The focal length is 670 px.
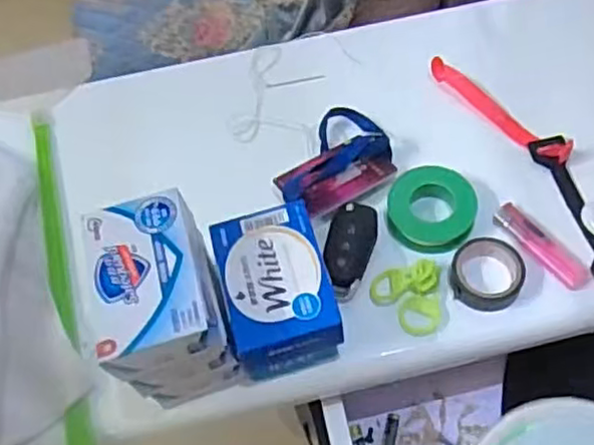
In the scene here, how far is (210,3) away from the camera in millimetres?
1491

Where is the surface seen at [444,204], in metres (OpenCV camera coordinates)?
(0.116, -0.014, 0.518)

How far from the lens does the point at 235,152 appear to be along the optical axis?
57.2 cm

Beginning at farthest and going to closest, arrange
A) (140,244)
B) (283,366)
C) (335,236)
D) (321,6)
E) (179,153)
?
(321,6) > (179,153) > (335,236) > (283,366) > (140,244)

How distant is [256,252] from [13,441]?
0.200m

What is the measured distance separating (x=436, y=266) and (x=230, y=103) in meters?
0.238

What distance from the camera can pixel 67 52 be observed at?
2.410 feet

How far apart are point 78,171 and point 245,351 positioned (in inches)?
9.69

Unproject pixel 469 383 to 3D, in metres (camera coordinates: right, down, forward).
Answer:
(0.147, 0.137, 0.569)

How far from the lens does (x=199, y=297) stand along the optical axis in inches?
14.90

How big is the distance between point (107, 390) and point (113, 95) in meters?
0.257

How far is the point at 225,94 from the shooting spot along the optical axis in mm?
596

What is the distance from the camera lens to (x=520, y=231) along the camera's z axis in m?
0.494

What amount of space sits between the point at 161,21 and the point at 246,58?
0.962 meters

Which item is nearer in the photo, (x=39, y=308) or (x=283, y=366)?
(x=283, y=366)

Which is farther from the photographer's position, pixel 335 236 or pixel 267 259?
pixel 335 236

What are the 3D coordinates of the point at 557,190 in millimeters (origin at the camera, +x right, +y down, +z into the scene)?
(204, -25, 513)

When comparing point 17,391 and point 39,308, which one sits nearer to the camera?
point 17,391

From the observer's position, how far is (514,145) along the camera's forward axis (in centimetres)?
53.4

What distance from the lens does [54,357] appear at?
1.691 ft

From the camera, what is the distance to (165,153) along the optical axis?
22.33 inches

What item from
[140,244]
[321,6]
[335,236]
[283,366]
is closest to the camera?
[140,244]

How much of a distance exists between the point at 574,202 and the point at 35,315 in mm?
424
